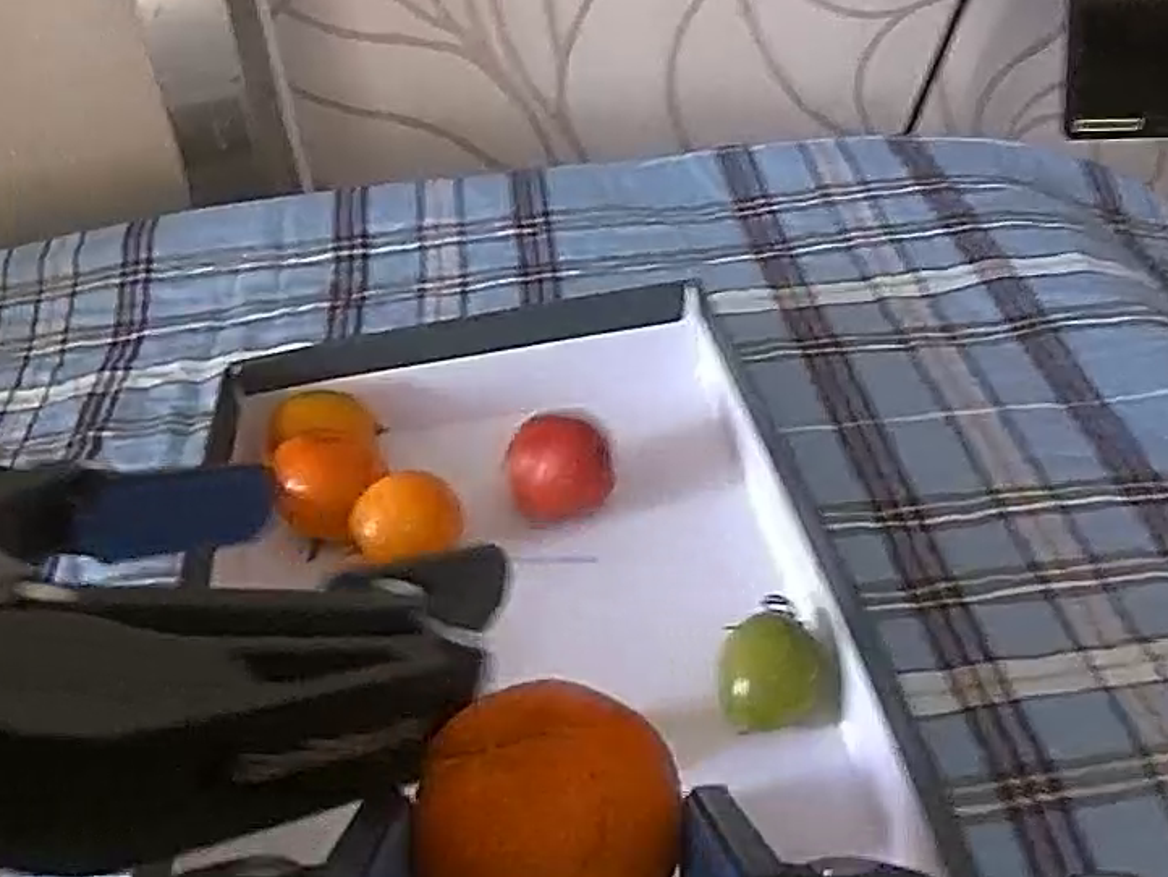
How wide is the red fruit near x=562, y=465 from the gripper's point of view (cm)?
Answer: approx. 3.4 centimeters
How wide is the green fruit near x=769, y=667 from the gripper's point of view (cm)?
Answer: approx. 3.0 centimeters
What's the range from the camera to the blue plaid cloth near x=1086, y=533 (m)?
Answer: approx. 0.352 meters
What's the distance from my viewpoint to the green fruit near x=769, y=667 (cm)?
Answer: approx. 29.4 centimeters
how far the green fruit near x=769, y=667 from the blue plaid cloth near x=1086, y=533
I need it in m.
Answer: approx. 0.133 meters
